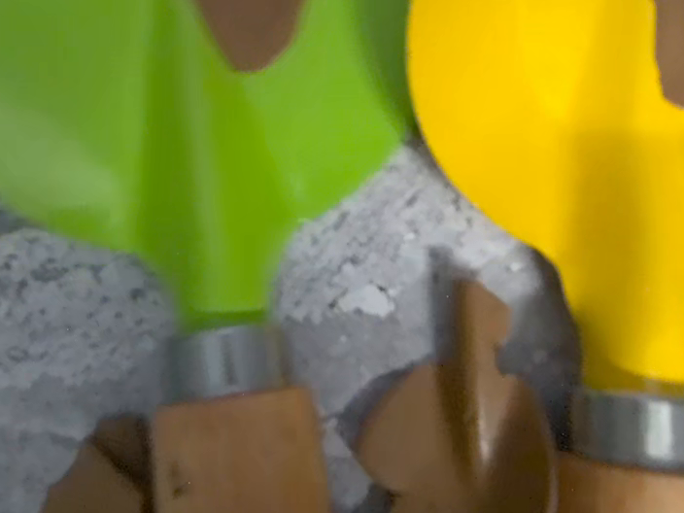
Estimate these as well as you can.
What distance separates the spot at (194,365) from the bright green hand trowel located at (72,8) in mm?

51mm

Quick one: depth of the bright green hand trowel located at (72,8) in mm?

91mm

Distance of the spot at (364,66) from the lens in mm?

93mm

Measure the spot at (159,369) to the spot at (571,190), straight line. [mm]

63mm

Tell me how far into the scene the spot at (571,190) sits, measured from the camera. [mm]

92mm

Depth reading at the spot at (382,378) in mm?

96mm

